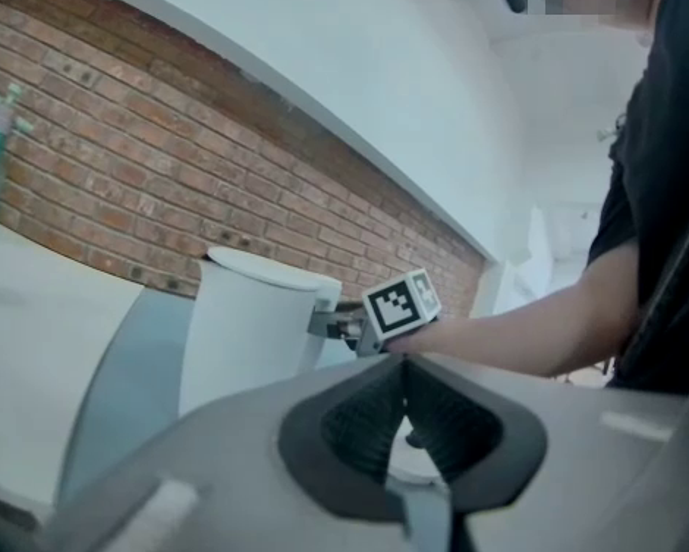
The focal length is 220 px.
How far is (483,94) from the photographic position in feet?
3.26

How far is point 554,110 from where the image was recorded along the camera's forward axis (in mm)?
1173

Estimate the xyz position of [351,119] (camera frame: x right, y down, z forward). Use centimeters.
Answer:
(0.2, -49.6, 60.8)

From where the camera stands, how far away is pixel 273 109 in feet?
1.96

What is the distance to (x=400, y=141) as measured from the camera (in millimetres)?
739

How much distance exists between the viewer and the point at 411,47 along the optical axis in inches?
24.62

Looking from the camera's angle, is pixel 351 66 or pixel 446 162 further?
pixel 446 162

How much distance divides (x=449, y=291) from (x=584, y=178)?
1619 millimetres

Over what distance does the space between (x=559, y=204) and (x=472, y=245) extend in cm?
95.4

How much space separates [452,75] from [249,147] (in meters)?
1.10

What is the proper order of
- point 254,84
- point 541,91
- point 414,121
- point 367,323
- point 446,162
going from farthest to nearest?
point 541,91, point 446,162, point 414,121, point 254,84, point 367,323

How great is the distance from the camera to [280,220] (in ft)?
2.37

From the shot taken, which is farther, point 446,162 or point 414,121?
point 446,162

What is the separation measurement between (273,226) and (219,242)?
174 mm

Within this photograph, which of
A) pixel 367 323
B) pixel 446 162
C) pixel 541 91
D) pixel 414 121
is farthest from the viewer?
pixel 541 91

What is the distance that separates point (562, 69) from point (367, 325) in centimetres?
249.5

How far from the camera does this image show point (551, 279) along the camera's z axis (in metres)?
3.74

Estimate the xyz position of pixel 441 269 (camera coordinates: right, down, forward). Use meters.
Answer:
(0.618, -0.033, 1.320)

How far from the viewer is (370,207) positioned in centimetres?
90.2

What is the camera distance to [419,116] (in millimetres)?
757

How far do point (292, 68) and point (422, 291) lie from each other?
0.67 m

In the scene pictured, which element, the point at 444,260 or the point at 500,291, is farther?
the point at 500,291

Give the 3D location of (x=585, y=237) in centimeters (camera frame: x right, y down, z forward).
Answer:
(451.8, -59.2, 262.8)
